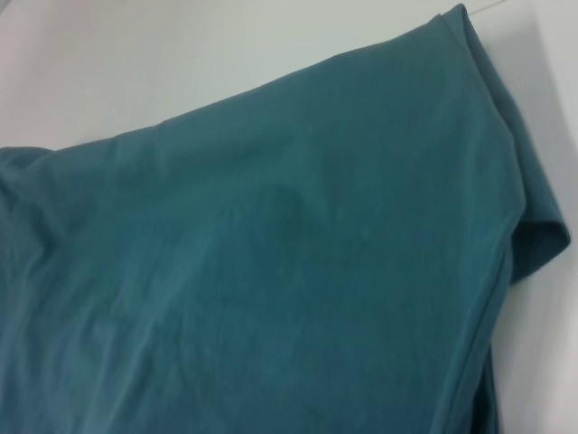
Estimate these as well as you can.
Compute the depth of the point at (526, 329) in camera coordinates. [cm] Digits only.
22.3
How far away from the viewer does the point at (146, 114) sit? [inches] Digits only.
19.4
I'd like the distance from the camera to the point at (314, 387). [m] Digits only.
0.249
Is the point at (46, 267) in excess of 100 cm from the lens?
no
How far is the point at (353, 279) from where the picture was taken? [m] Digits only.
0.269
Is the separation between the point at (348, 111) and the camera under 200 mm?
no
